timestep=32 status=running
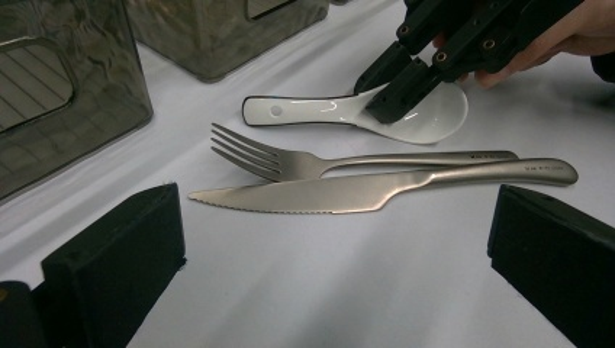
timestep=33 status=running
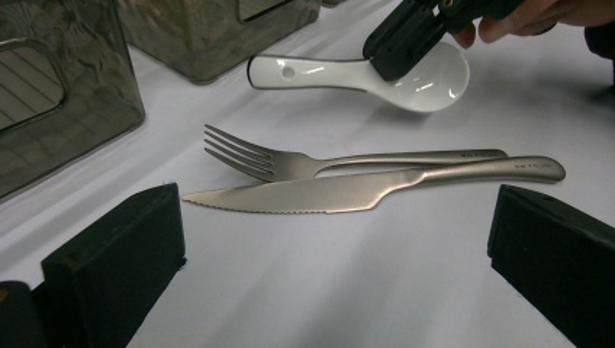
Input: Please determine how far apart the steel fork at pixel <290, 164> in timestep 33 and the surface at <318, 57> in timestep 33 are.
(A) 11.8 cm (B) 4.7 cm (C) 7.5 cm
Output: A
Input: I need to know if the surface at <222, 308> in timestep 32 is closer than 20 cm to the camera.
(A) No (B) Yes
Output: B
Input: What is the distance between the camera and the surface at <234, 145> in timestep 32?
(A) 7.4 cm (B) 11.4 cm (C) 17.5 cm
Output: C
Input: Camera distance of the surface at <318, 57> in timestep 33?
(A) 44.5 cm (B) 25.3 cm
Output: B
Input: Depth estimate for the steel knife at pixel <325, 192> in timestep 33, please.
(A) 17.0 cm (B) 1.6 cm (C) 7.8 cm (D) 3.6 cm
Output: A
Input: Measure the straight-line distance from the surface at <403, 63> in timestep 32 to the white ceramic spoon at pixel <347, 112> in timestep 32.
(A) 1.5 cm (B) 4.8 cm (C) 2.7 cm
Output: B
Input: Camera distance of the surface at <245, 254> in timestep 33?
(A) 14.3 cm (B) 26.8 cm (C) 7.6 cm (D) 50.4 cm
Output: A
